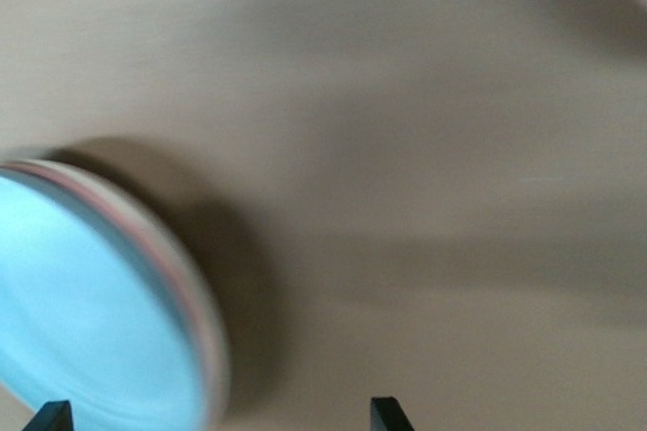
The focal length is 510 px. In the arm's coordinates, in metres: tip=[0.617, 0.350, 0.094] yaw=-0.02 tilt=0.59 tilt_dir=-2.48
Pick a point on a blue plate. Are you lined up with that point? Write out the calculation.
Blue plate: pixel (51, 312)
Going straight down, the gripper lands at: (327, 263)
Error right in the image ≈ -0.170 m
Error up in the image ≈ -0.068 m
Image right, in the arm's axes = (cos(yaw), sin(yaw)) = (cos(-0.02), sin(-0.02)) = (1.000, -0.020)
Image up, in the arm's axes = (-sin(yaw), cos(yaw)) = (0.020, 1.000)
Move = error right × image right + error up × image up = -0.170 × (1.000, -0.020) + (-0.068) × (0.020, 1.000) = (-0.171, -0.065) m
New position = tip + move = (0.617, 0.350) + (-0.171, -0.065) = (0.446, 0.285) m
Distance to move = √((-0.171)² + (-0.065)²) = 0.183 m
Lined up (within 0.02 m)? 0.183 ≥ 0.02, so no
